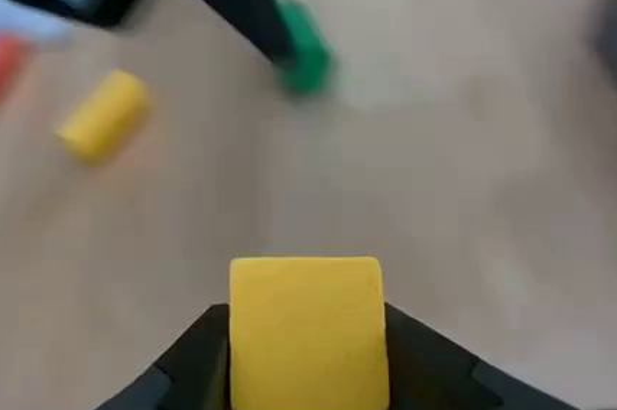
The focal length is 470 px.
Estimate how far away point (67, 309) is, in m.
0.254
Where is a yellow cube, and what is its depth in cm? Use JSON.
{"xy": [309, 357], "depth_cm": 8.7}
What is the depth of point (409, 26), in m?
0.300
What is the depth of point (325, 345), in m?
0.087
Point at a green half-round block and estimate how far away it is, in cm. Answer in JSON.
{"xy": [305, 74], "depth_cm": 27.1}
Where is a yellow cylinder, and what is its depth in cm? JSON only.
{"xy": [103, 120], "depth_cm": 30.1}
